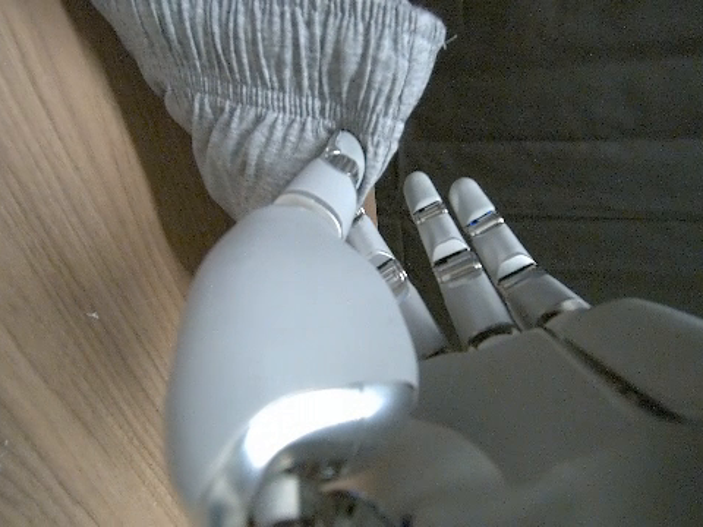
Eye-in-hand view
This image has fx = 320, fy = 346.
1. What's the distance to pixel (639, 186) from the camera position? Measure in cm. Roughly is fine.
Approximately 46 centimetres
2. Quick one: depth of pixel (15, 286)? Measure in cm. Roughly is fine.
Approximately 15 centimetres
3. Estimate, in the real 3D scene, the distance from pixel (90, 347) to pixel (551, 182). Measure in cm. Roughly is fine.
Approximately 58 centimetres
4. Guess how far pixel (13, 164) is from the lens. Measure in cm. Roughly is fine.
Approximately 15 centimetres
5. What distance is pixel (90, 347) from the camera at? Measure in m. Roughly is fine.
Approximately 0.19 metres
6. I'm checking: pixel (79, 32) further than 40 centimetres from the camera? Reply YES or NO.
NO
